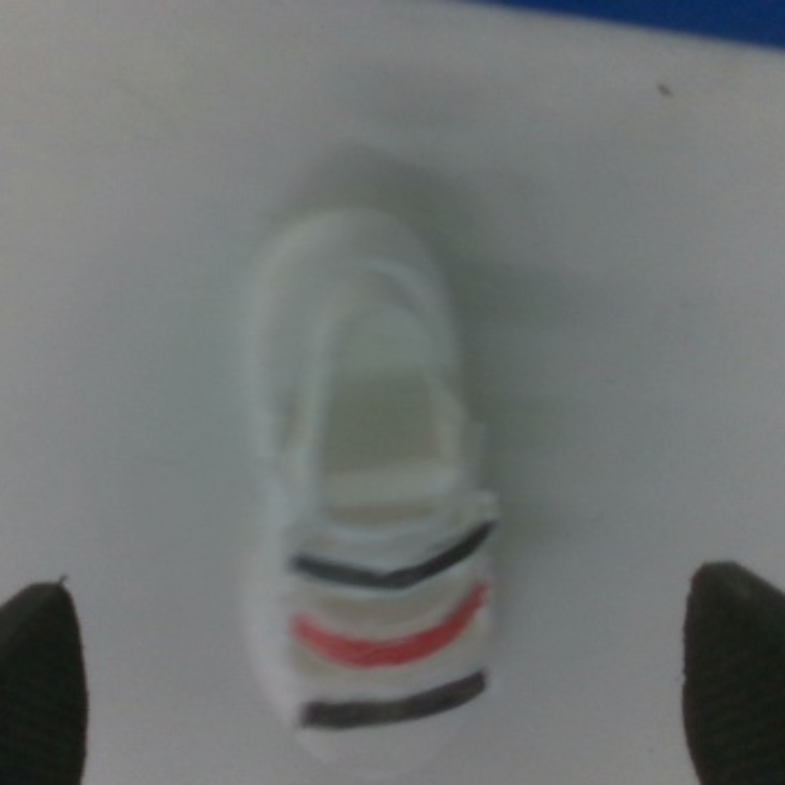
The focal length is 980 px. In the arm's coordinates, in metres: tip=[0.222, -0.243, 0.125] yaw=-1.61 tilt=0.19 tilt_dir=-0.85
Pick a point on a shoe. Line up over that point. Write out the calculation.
Shoe: at (365, 513)
Where the gripper would land: (317, 431)
Offset right in the image ≈ 0.009 m
Offset up in the image ≈ -0.018 m
Image right, in the arm's axes = (cos(yaw), sin(yaw)) = (cos(-1.61), sin(-1.61)) = (-0.039, -0.999)
Image up, in the arm's axes = (-sin(yaw), cos(yaw)) = (0.999, -0.039)
Move = offset right · image right + offset up · image up = 0.009 · (-0.039, -0.999) + (-0.018) · (0.999, -0.039) = (-0.018, -0.008) m
Target = tip + move = (0.222, -0.243) + (-0.018, -0.008) = (0.204, -0.251) m
Distance to move = √((-0.018)² + (-0.008)²) = 0.01970 m
Lined up before the move (within 0.02 m)? 0.01970 < 0.02, so yes
